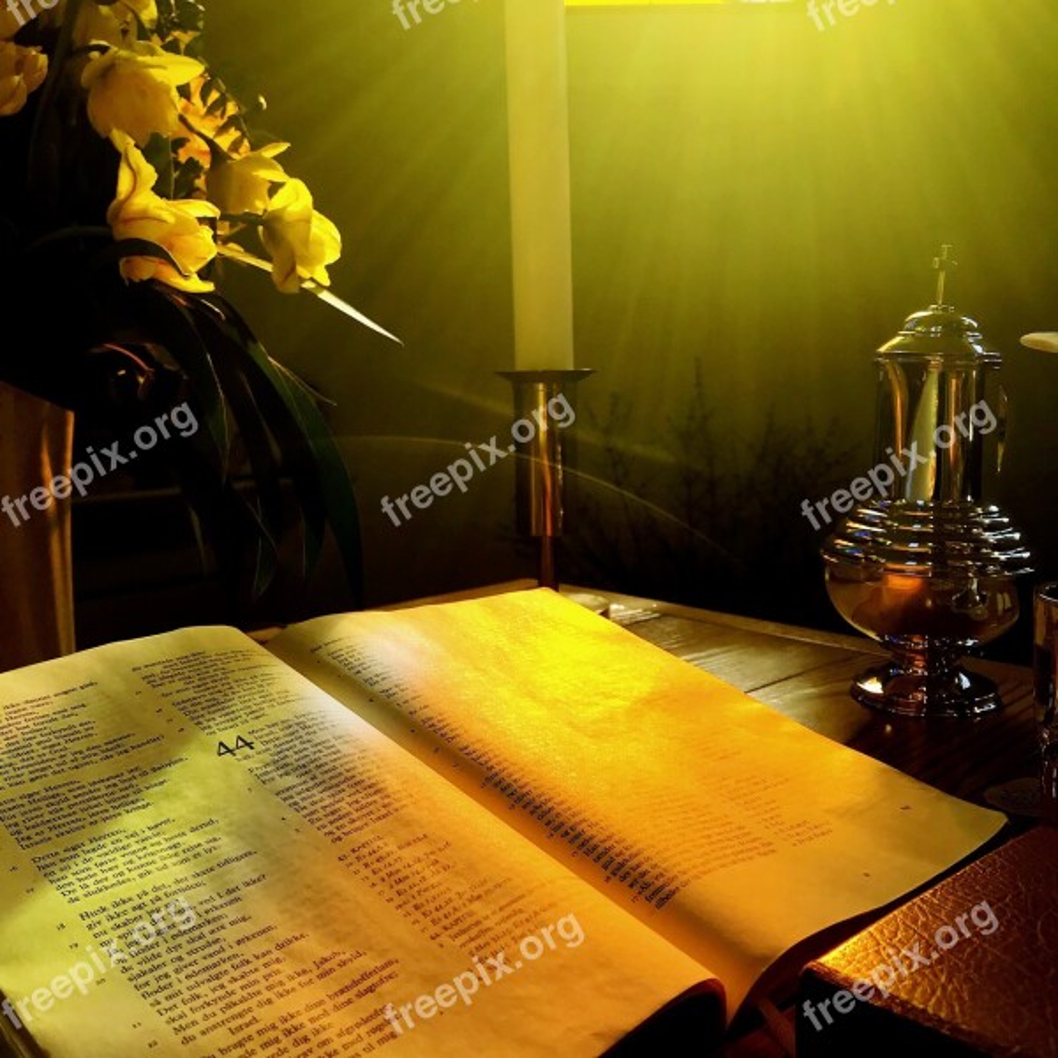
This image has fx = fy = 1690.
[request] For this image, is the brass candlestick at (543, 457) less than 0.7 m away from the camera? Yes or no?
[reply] no
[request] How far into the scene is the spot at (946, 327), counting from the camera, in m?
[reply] Close to 1.065 m.
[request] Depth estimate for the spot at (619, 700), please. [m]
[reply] 0.974 m from the camera.
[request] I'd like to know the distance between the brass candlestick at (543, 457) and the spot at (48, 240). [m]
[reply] I get 0.382 m.
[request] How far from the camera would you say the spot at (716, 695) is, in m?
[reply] 0.991 m or so.
